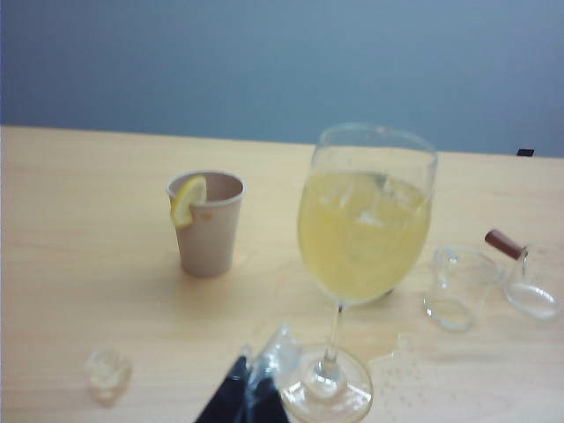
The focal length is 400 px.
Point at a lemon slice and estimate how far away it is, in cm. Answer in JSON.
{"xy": [187, 199], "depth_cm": 34.8}
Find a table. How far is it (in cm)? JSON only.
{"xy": [78, 221], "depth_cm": 48.1}
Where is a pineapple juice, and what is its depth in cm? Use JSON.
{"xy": [356, 239], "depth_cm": 21.3}
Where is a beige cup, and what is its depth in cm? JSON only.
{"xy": [209, 225], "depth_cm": 37.3}
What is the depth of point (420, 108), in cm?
196.9
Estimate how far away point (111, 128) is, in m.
1.777
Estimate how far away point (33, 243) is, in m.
0.434
